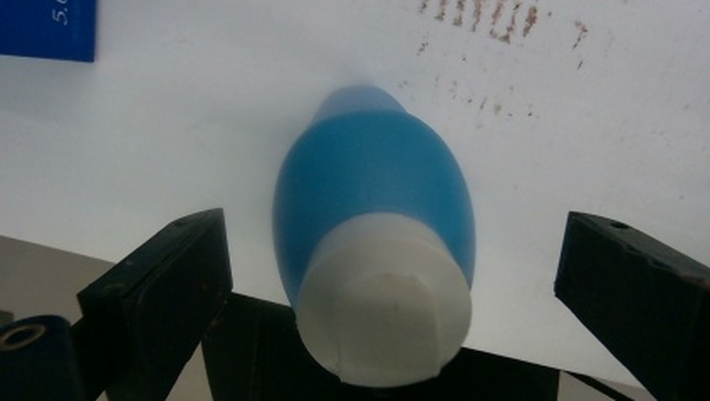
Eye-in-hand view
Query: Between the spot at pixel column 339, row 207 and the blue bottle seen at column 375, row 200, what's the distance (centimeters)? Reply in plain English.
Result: Straight-line distance, the spot at pixel column 339, row 207 to the blue bottle seen at column 375, row 200: 0.8cm.
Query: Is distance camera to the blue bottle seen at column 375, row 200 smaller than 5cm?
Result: nope
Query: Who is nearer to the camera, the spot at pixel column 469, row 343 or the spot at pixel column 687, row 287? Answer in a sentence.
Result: Of the spot at pixel column 469, row 343 and the spot at pixel column 687, row 287, the one in front from the camera's view is the spot at pixel column 687, row 287.
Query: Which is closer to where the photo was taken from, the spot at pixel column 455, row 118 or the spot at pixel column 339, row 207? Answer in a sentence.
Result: Between the spot at pixel column 455, row 118 and the spot at pixel column 339, row 207, the one more in the foreground is the spot at pixel column 339, row 207.
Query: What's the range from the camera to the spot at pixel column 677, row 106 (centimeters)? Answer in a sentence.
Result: The image puts the spot at pixel column 677, row 106 at a depth of 24.0cm.
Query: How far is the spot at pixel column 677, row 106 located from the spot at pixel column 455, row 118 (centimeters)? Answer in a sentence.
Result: Measured point to point, the spot at pixel column 677, row 106 and the spot at pixel column 455, row 118 are 14.8cm apart.
